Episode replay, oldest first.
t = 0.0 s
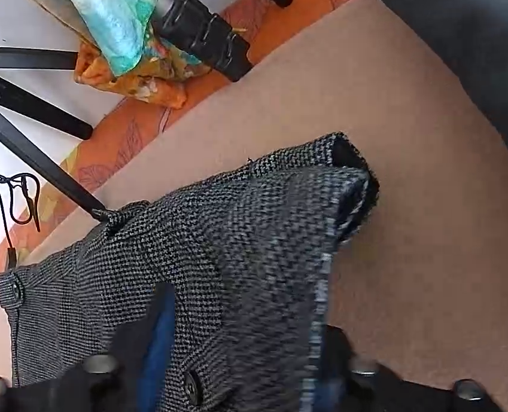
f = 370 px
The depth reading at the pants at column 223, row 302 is 13.8 centimetres.
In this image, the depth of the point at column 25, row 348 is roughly 28.3 centimetres.
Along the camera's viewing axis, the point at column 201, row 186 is 16.5 centimetres out.
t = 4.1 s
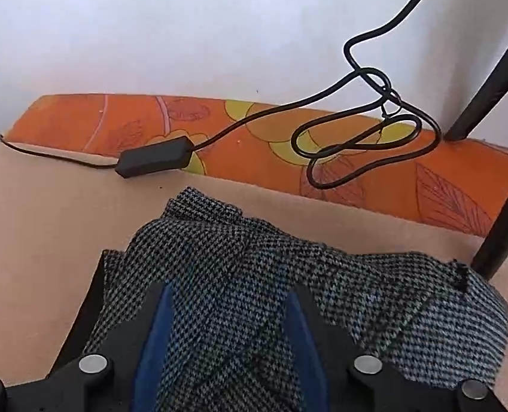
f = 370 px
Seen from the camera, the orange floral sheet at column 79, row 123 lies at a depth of 35.9 centimetres.
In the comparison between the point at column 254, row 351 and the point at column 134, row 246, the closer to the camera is the point at column 254, row 351.
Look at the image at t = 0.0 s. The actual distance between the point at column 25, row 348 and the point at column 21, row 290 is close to 5.7 centimetres.
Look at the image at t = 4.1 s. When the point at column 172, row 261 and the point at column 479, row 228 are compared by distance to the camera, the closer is the point at column 172, row 261.
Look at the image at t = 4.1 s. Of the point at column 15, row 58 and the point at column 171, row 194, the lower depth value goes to the point at column 171, row 194.
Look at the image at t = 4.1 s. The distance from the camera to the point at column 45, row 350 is 20.4 centimetres.
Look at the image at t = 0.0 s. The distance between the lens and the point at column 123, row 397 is 7.0 centimetres.
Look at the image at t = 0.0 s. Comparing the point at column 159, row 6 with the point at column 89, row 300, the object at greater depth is the point at column 89, row 300.
